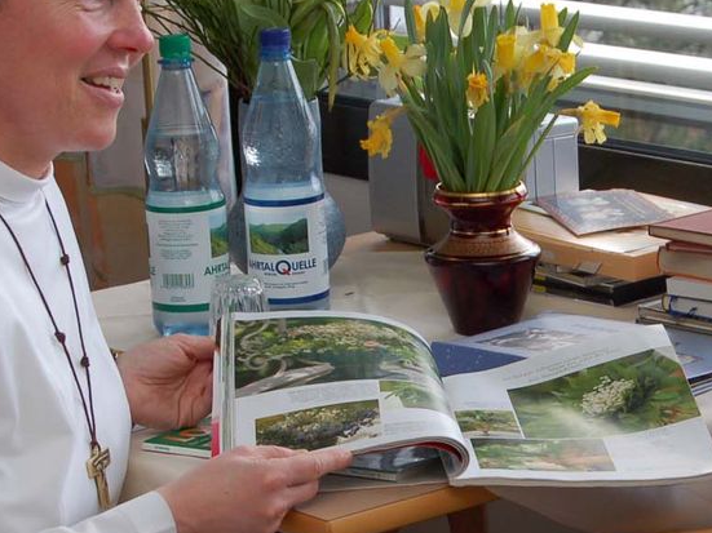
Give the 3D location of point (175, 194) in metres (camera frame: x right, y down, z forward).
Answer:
(-0.20, -0.08, 2.04)

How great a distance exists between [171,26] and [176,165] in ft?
0.80

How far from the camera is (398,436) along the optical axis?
5.20 ft

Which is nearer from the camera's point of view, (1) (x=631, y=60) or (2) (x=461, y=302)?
(2) (x=461, y=302)

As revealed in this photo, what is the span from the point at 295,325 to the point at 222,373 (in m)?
0.11

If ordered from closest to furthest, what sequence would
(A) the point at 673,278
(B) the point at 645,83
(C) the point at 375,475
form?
(C) the point at 375,475 < (A) the point at 673,278 < (B) the point at 645,83

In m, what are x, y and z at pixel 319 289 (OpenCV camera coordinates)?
(-0.04, 0.03, 2.05)

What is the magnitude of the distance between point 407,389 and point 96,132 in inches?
14.6

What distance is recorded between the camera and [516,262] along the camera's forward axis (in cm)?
200

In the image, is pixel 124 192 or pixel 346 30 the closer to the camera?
pixel 346 30

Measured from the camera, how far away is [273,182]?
6.87 ft

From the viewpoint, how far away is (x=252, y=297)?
200 cm

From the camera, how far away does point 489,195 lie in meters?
2.01

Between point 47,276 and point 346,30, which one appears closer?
point 47,276

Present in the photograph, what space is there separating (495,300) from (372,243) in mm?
475

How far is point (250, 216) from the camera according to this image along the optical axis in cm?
203

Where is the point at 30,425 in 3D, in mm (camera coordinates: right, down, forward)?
(-287, 141, 1633)

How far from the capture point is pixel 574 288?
2156 millimetres

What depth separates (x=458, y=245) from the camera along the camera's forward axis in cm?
201

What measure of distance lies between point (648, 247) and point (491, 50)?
1.01ft

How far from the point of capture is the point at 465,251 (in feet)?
6.58

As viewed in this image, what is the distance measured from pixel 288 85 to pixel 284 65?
0.08 ft

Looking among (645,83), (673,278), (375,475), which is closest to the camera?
(375,475)
